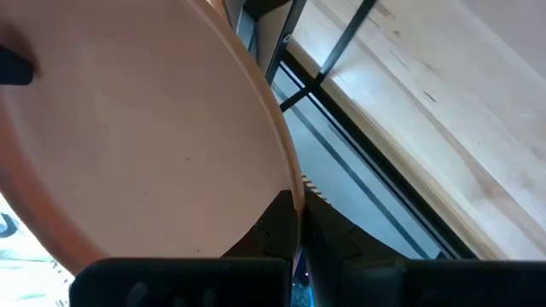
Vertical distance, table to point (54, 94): 271 millimetres
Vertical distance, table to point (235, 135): 225 millimetres
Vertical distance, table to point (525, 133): 0 millimetres
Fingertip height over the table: 221 millimetres
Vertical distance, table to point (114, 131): 258 millimetres
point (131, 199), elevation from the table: 272 millimetres
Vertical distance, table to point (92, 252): 309 millimetres
